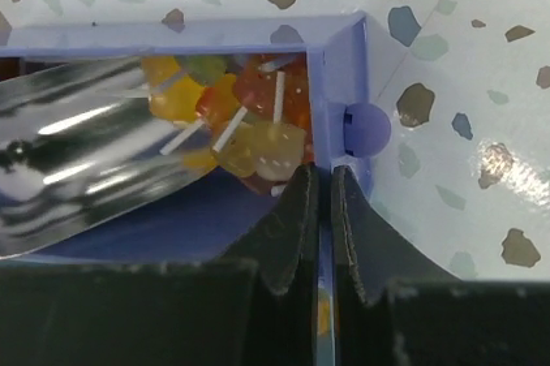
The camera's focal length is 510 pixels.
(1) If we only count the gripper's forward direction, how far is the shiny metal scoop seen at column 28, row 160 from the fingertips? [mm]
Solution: 18 mm
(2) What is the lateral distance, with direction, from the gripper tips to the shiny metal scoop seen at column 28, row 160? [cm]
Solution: 10.3 cm left
